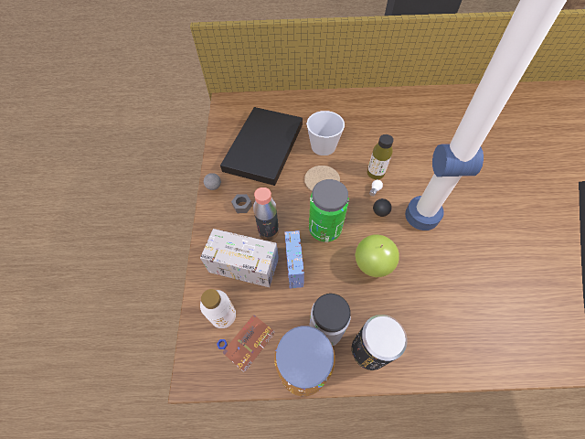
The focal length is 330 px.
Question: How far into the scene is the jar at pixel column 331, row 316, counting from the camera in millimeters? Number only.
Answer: 491

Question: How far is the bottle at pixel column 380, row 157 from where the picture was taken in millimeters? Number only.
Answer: 718

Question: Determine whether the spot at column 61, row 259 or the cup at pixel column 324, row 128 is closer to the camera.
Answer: cup at pixel column 324, row 128

